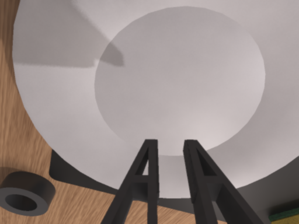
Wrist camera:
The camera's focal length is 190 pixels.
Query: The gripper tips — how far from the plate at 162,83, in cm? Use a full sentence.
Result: The gap between the jaw tips and the plate at 162,83 is about 5.4 centimeters.
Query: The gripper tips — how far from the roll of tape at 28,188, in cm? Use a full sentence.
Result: The gap between the jaw tips and the roll of tape at 28,188 is about 17.2 centimeters.
